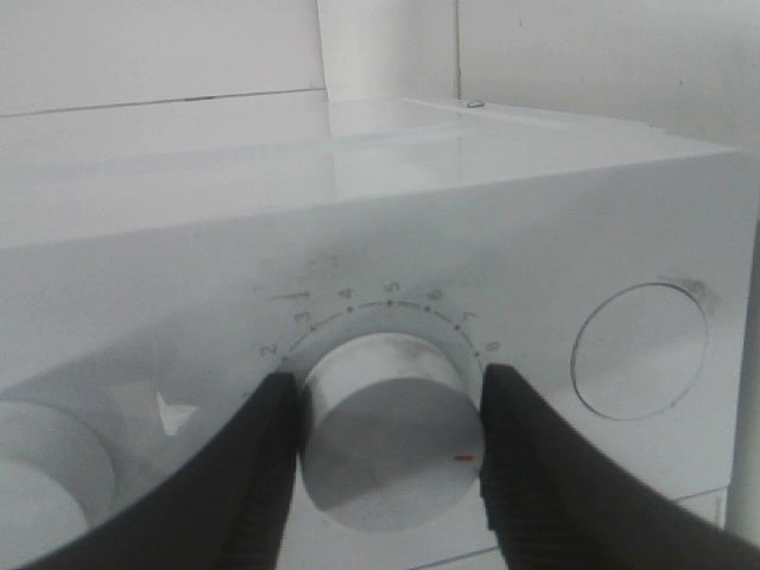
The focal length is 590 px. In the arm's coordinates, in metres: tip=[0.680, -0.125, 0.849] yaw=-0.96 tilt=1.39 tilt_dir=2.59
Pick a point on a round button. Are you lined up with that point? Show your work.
Round button: pixel (643, 352)
Going straight down, the gripper lands at: (381, 418)
Error right in the image ≈ -0.008 m, after correcting for the viewing angle (in raw pixels, the point is right of the landing spot)
Error up in the image ≈ -0.003 m
Image right, in the arm's axes = (cos(yaw), sin(yaw)) = (cos(-0.96), sin(-0.96)) = (0.574, -0.819)
Image up, in the arm's axes = (-sin(yaw), cos(yaw)) = (0.819, 0.574)
Move = error right · image right + error up · image up = -0.008 · (0.574, -0.819) + (-0.003) · (0.819, 0.574) = (-0.007, 0.005) m
Target = tip + move = (0.680, -0.125) + (-0.007, 0.005) = (0.673, -0.120) m
Distance to move = √((-0.007)² + 0.005²) = 0.009 m
Lined up (within 0.02 m)? 0.009 < 0.02, so yes
